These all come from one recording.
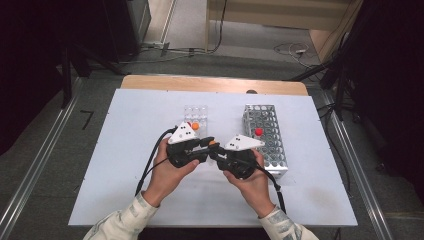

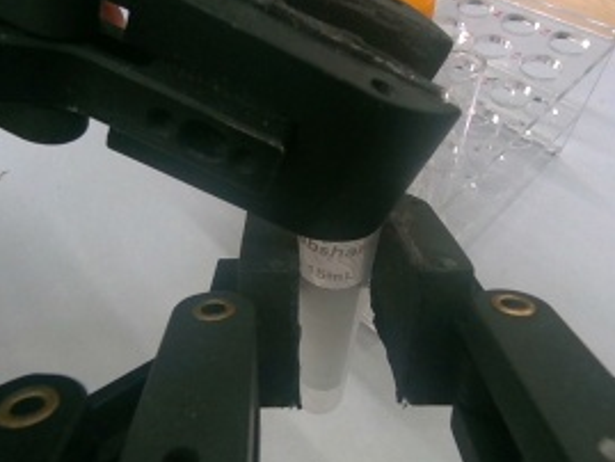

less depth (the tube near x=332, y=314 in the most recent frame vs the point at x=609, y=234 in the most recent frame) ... tube near x=332, y=314 in the most recent frame
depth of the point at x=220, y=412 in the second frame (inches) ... 2.1
